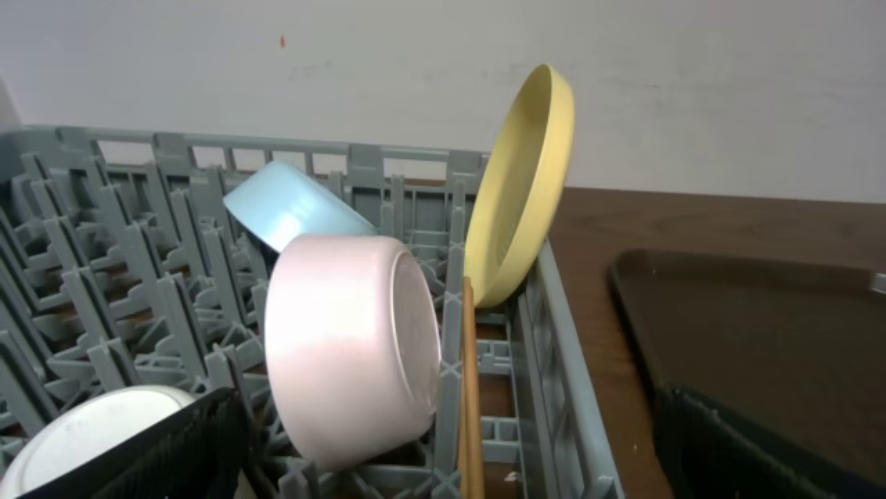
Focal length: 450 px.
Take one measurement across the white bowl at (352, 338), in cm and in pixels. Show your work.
Actual span: about 10.1 cm
Edge pixels: (352, 237), (352, 465)
Span in the image = 465 - 237 = 228 px
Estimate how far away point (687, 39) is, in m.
0.520
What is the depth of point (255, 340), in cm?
30.9
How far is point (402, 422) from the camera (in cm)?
18.9
